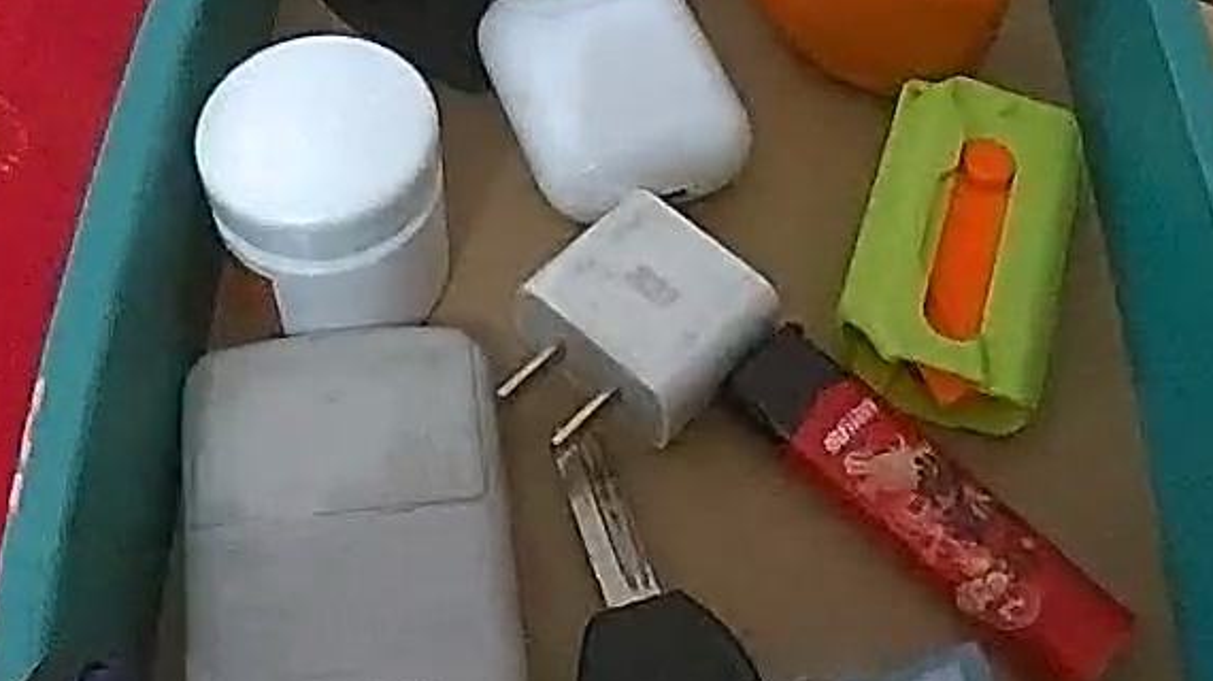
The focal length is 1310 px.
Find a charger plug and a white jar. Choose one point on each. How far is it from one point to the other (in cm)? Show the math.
Charger plug: at (643, 313), depth ≈ 22.3 cm
White jar: at (320, 173), depth ≈ 20.7 cm
Offset across the image ≈ 5.7 cm
Depth offset = 22.3 - 20.7 = 1.6 cm
Distance = sqrt(offset across the image^2 + depth offset^2) = sqrt(5.7^2 + 1.6^2) = 5.9 cm
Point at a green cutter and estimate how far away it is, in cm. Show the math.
Pixel: (967, 224)
Opposite edges: (859, 234), (1064, 270)
Apparent size = sqrt((1064 - 859)^2 + (270 - 234)^2) = 208 px
True size ≈ 3.9 cm
Depth = focal length * true size / apparent size = 1310 * 3.9 / 208 = 24.6 cm
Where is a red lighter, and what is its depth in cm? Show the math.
Pixel: (956, 537)
Opposite edges: (752, 352), (1106, 671)
Apparent size = sqrt((1106 - 752)^2 + (671 - 352)^2) = 477 px
True size ≈ 8.3 cm
Depth = focal length * true size / apparent size = 1310 * 8.3 / 477 = 22.8 cm
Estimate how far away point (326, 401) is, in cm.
21.4
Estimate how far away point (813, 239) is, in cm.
25.6
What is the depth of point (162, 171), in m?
0.202
